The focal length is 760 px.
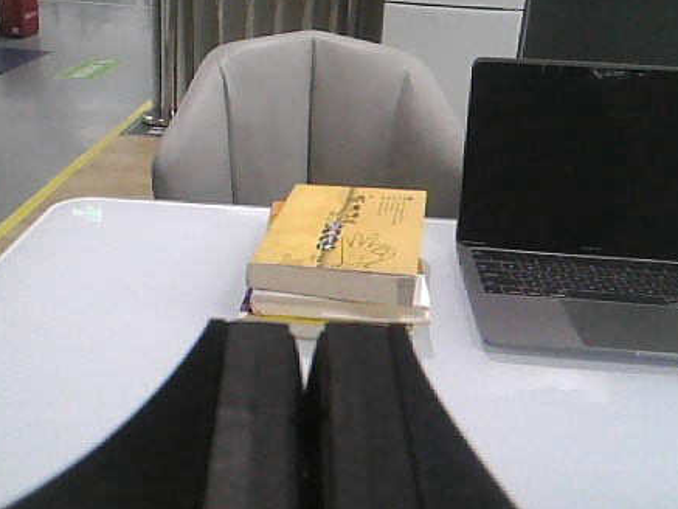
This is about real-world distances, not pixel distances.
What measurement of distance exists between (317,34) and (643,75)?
55.9 cm

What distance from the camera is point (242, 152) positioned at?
3.792 feet

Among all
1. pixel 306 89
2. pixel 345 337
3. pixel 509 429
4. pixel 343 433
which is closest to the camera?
pixel 343 433

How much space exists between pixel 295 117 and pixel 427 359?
2.075ft

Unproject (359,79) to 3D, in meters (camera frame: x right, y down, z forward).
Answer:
(0.032, -0.271, 1.170)

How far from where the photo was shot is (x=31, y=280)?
0.728 metres

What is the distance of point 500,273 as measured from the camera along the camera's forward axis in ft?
2.579

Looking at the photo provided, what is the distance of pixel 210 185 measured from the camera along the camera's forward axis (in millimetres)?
1119

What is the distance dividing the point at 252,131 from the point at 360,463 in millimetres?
1100

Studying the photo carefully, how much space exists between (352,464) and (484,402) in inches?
21.03

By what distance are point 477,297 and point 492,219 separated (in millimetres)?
134

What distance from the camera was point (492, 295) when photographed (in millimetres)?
743

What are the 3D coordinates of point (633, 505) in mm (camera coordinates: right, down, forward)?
(188, 159, 510)

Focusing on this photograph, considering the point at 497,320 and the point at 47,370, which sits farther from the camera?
the point at 497,320

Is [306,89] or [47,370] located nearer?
[47,370]

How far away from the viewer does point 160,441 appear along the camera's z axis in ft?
0.280

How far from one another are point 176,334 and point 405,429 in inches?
23.14

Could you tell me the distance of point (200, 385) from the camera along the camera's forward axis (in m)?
0.098

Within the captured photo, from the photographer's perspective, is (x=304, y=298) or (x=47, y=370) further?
(x=304, y=298)

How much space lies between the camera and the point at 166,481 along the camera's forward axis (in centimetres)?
7.9

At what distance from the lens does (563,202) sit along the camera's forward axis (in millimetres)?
836

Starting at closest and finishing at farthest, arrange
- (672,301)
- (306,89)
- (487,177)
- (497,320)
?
(497,320)
(672,301)
(487,177)
(306,89)

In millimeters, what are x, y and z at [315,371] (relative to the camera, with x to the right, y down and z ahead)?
(-3, 16, 107)
